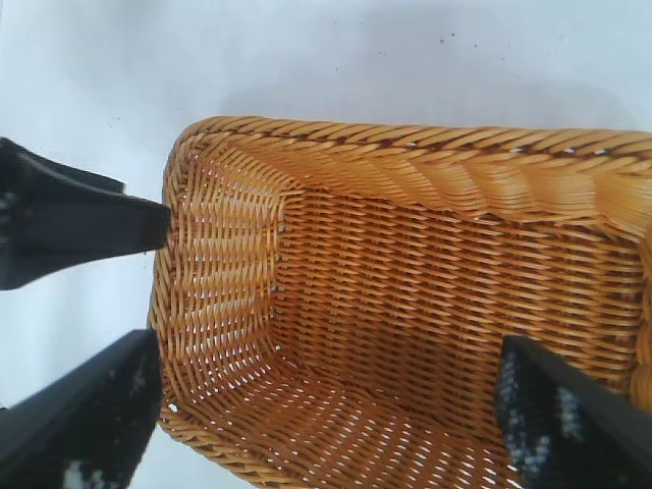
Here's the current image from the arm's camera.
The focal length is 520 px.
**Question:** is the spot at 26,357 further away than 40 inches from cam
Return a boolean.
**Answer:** False

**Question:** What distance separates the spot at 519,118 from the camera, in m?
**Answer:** About 0.28 meters.

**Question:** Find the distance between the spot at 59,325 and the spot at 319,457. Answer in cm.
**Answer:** About 34 centimeters.

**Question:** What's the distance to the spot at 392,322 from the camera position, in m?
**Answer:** About 0.31 meters.

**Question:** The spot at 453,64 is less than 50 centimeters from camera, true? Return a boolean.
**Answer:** True

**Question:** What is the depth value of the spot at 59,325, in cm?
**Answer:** About 51 centimeters.

